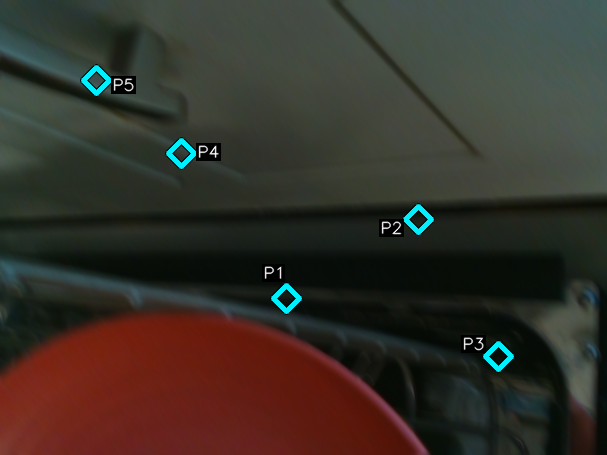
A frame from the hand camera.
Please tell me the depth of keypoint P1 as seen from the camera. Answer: Approximately 15.5 inches
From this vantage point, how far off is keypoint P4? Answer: Approximately 10.7 inches
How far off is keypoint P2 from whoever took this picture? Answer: Approximately 14.0 inches
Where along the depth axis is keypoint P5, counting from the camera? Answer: Approximately 6.0 inches
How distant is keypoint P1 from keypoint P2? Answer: Approximately 4.2 inches
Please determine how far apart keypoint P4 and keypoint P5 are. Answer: Approximately 4.7 inches
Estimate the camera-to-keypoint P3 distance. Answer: Approximately 13.3 inches
